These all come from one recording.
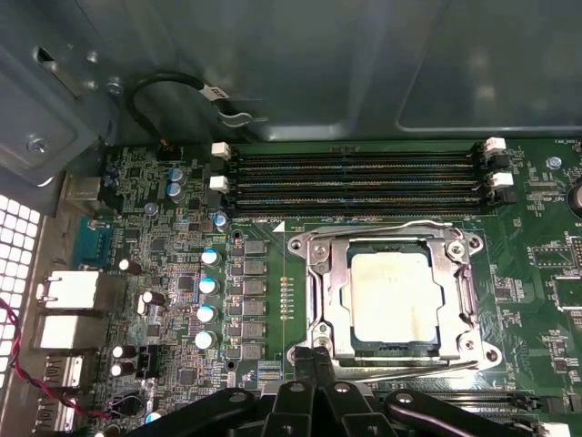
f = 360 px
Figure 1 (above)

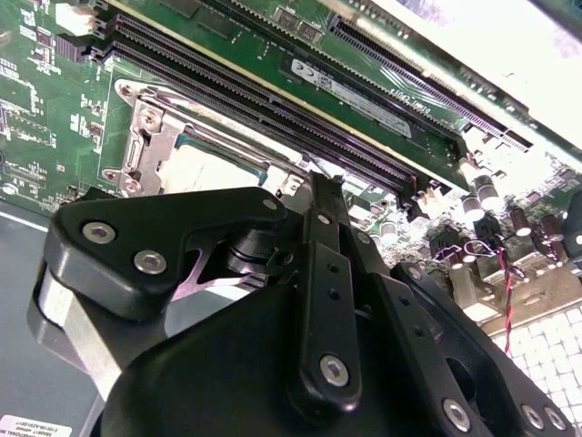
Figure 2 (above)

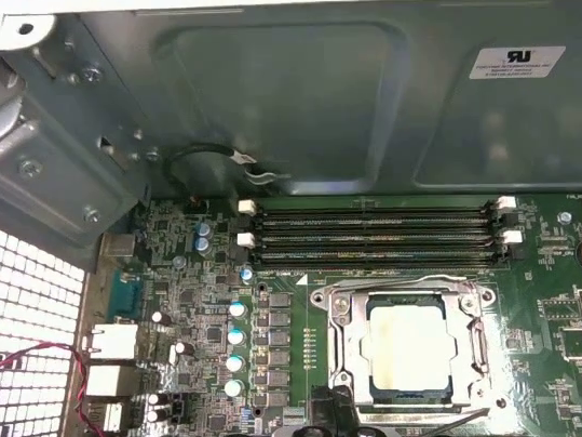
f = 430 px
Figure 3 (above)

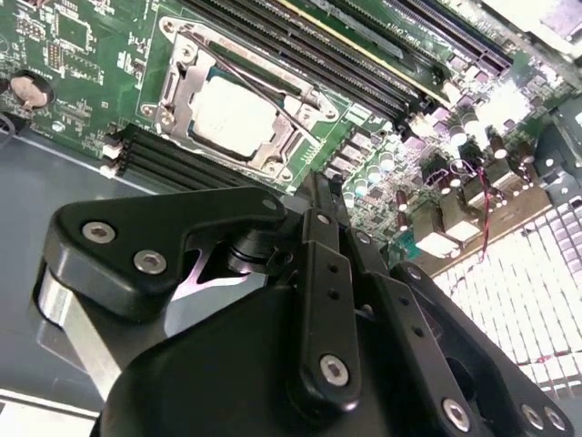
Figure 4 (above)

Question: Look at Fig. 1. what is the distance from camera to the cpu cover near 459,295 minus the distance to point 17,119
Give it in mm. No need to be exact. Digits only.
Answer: 47

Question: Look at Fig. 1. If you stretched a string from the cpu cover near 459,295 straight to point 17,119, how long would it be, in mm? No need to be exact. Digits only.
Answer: 202

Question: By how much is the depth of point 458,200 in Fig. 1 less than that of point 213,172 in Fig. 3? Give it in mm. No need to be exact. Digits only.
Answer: 44

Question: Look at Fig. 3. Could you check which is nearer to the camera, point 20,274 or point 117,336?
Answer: point 20,274

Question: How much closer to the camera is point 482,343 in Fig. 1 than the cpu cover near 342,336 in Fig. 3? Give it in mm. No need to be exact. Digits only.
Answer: 53

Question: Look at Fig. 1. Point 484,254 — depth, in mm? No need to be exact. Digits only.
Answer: 188

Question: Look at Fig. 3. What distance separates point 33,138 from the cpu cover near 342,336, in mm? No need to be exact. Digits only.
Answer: 165

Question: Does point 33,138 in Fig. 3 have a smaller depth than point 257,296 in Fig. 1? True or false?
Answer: true

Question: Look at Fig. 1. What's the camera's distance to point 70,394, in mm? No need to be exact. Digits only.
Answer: 161

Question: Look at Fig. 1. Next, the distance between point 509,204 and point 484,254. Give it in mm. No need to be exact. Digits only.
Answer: 28

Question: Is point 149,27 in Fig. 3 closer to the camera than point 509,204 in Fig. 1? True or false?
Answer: true

